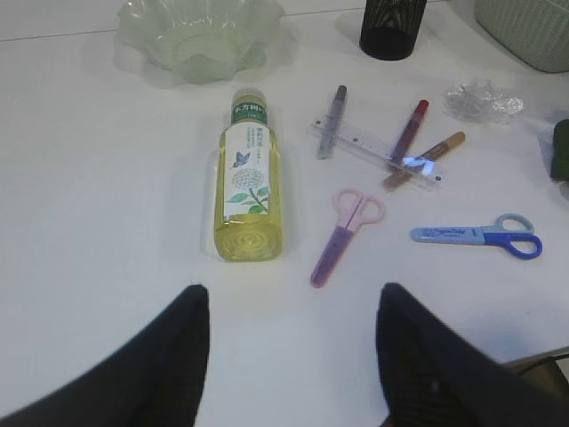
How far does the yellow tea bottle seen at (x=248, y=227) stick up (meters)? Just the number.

0.064

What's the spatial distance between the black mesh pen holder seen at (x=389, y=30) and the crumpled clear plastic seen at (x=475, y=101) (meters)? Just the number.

0.150

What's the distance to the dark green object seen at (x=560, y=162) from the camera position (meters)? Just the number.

0.486

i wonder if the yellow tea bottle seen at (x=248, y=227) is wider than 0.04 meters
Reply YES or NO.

YES

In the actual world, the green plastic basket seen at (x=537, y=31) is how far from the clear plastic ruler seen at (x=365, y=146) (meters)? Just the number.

0.301

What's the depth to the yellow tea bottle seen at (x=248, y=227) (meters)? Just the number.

0.366

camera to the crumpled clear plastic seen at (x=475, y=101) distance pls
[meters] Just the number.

0.562

